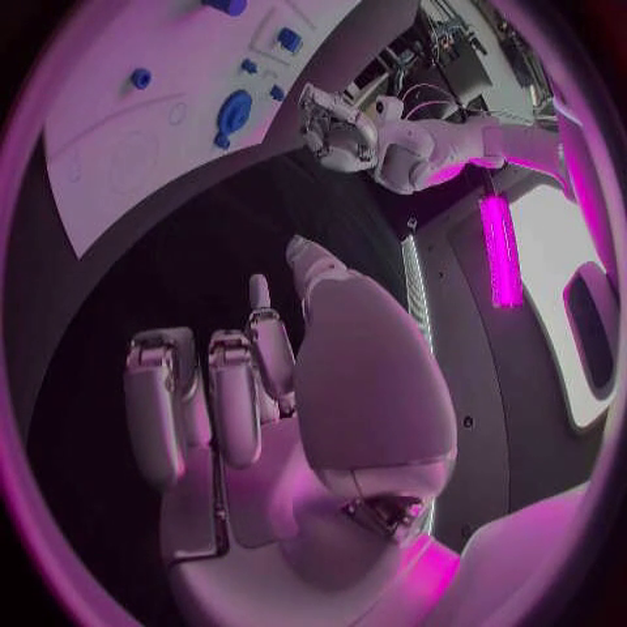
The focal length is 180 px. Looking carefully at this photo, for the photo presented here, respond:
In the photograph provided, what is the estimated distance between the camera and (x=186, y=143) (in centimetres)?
15.5

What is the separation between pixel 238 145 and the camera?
27.0 centimetres

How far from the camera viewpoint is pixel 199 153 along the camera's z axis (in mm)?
192

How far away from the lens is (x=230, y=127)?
0.190 meters

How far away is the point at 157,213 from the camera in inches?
7.95

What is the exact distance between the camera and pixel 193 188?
10.09 inches

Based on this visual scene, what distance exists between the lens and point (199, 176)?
0.249 metres

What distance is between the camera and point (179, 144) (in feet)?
0.482
